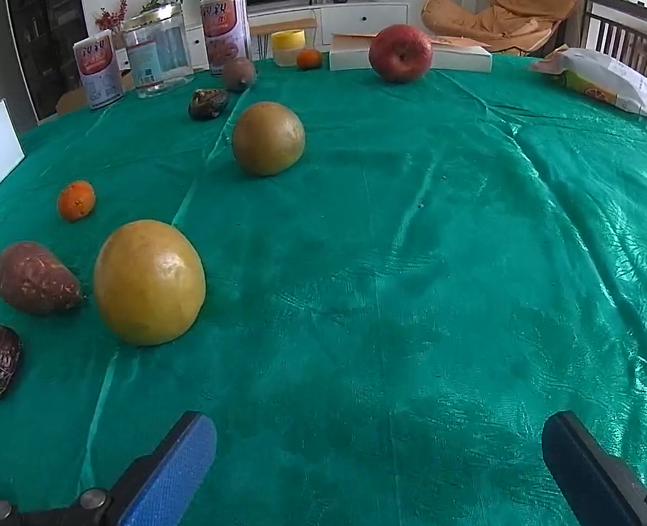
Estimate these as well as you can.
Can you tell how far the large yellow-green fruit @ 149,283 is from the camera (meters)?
around 0.137 meters

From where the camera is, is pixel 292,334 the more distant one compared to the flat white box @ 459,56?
no

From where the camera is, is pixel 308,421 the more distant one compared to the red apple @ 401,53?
no

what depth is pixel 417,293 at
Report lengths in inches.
around 6.4 inches

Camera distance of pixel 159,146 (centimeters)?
around 32.7 centimeters

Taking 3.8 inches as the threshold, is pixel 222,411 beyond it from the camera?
yes

